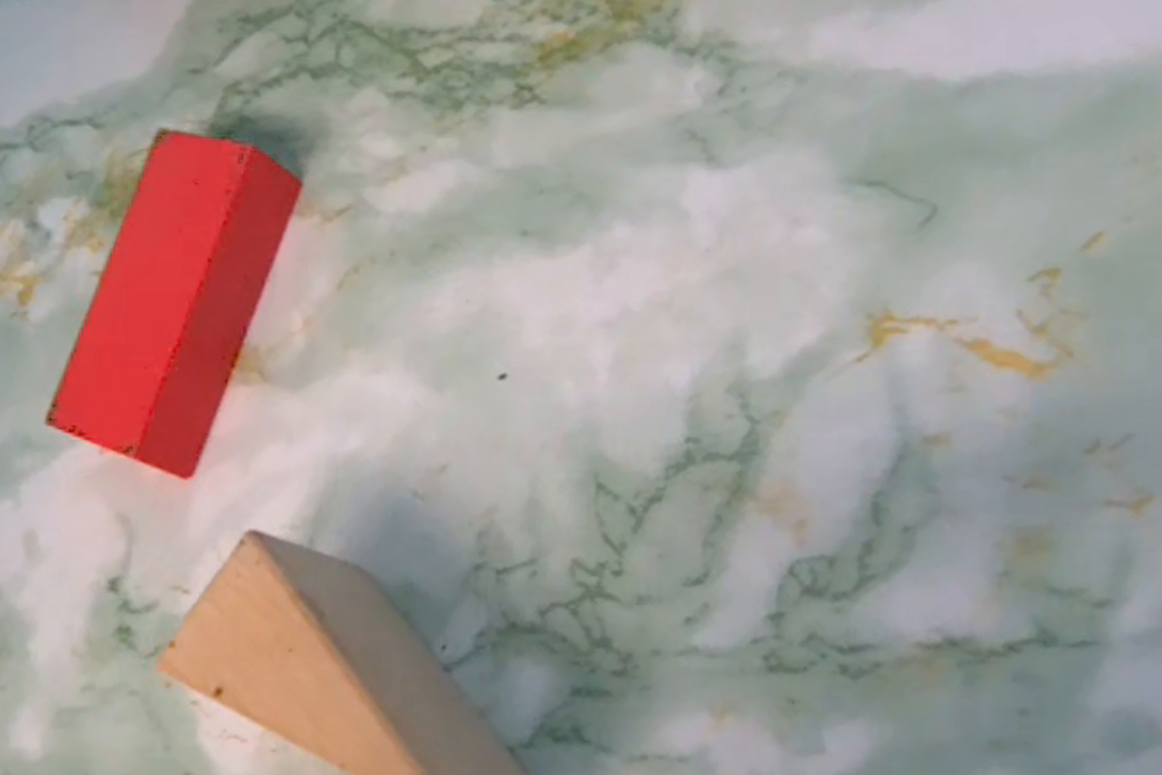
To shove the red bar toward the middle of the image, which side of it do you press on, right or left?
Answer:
left
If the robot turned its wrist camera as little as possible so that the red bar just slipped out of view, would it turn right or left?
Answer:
right
